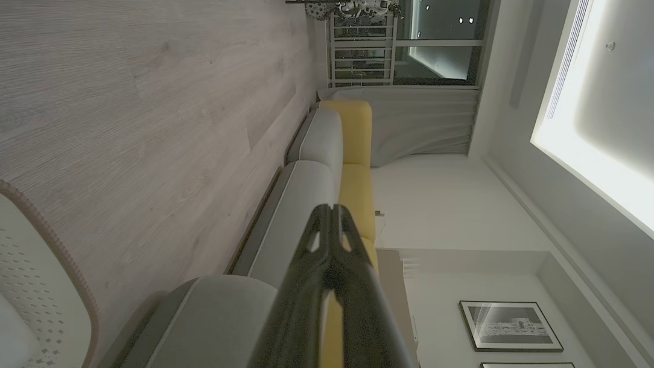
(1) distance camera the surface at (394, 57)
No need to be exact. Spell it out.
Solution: Three hundred sixty-five centimetres
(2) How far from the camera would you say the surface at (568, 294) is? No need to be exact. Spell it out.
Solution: Two hundred twenty-three centimetres
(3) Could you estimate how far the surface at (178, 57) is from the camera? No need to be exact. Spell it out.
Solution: Eighty-two centimetres
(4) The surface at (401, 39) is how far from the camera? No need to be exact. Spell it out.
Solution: Three hundred sixty-two centimetres
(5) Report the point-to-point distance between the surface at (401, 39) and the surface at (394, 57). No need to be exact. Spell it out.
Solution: Twenty-four centimetres
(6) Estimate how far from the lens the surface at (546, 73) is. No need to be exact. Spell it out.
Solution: Three hundred nine centimetres
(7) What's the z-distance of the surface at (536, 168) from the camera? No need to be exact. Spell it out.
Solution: Three hundred eighteen centimetres
